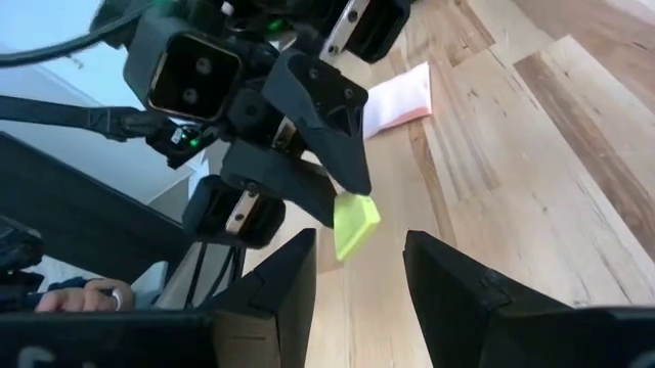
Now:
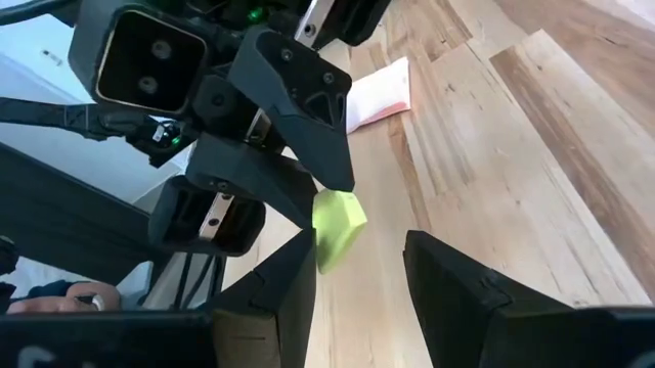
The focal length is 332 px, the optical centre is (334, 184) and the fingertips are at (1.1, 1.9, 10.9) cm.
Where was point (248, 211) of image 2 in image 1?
[268, 208]
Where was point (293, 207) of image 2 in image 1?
[317, 206]
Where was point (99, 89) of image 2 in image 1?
[151, 100]
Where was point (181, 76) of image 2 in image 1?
[218, 88]
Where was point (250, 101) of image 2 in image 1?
[279, 112]
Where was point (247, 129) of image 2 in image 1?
[273, 135]
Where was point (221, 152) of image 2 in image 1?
[252, 156]
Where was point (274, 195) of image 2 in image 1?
[300, 196]
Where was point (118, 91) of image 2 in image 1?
[165, 101]
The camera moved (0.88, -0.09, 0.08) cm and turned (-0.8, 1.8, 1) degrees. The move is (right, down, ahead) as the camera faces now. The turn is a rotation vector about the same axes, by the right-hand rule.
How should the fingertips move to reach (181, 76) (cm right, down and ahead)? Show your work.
Same point in image 1: (218, 88)
Lens distortion: small
Corrected for the turn = (218, 88) rotated by (0.8, -1.8, -1) degrees = (204, 84)
Disparity in x = 204 - 181 = 23 px
Pixels from centre = 204 - 334 = -130 px
Depth = (focal length · move right - pixels from centre · move ahead) / disparity = (332 · 0.88 - (-130) · 0.08) / 23 = (292.16 - (-10.4)) / 23 = 302.56 / 23 = 13.2 cm
Right of the camera = (x - centre x) · depth / focal length = (181 - 334) · 13.2 / 332 = -6.1 cm
Down from the camera = (y - centre y) · depth / focal length = (76 - 184) · 13.2 / 332 = -4.3 cm
From the fingertips = (right, down, depth) - fingertips = (-6.1, -4.3, 13.2) - (1.1, 1.9, 10.9) = (-7.2, -6.2, 2.3) cm
Between the fingers? no
